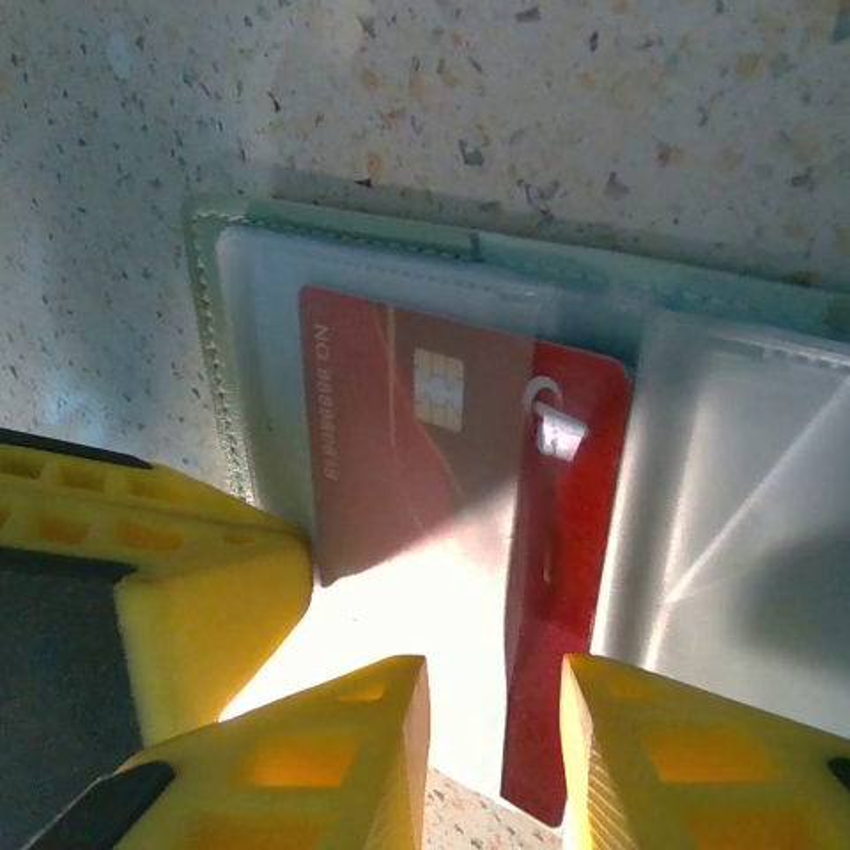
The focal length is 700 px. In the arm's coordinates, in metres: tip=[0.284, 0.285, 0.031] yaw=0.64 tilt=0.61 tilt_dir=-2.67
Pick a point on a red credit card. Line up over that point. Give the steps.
Red credit card: at (447, 461)
Spot straight below the gripper: (540, 642)
Offset right in the picture ~ -0.016 m
Offset up in the picture ~ 0.026 m
Picture right, in the arm's axes = (cos(yaw), sin(yaw)) = (cos(0.64), sin(0.64)) = (0.802, 0.597)
Picture up, in the arm's axes = (-sin(yaw), cos(yaw)) = (-0.597, 0.802)
Move = offset right * picture right + offset up * picture up = -0.016 * (0.802, 0.597) + 0.026 * (-0.597, 0.802) = (-0.028, 0.011) m
Goal = tip + move = (0.284, 0.285) + (-0.028, 0.011) = (0.256, 0.296) m
Distance to move = sqrt((-0.028)**2 + 0.011**2) = 0.030 m
Already lined up (within 0.02 m)? 0.030 >= 0.02, so no
